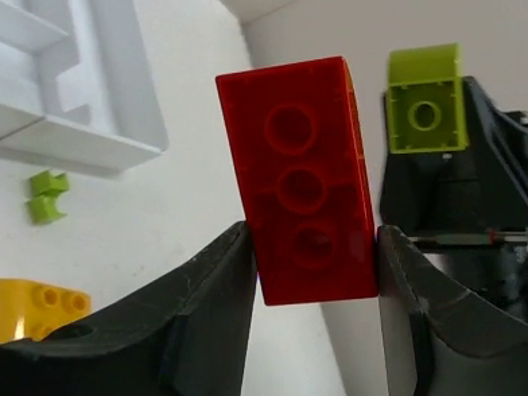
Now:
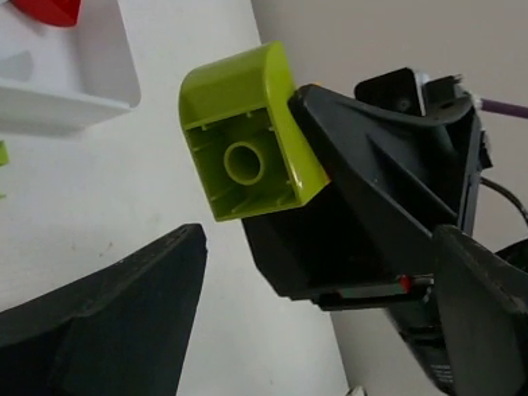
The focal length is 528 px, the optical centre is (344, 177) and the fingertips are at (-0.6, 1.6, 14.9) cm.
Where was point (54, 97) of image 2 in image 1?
[107, 138]
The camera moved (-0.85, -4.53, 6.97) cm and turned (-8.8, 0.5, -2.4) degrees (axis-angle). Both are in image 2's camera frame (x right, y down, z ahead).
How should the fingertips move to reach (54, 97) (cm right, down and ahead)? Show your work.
Same point in image 1: (107, 138)
Lens distortion: small
With the camera's turn undone = (107, 138) rotated by (8.8, -0.5, 2.4) degrees = (99, 44)
Disparity in y = 44 − 97 = -53 px
Pixels from centre = 44 − 177 = -133 px
Depth = (focal length × move down − pixels from centre × move ahead) / disparity = (528 × (-4.53) − (-133) × 6.97) / (-53) = (-2391.84 − (-927.01)) / (-53) = -1464.83 / (-53) = 27.6 cm
Right of the camera ≈ -15.4 cm
Down from the camera ≈ -4.2 cm
From the fingertips = (right, down, depth) − fingertips = (-15.4, -4.2, 27.6) − (-0.6, 1.6, 14.9) = (-14.8, -5.8, 12.7) cm
Between the fingers? no
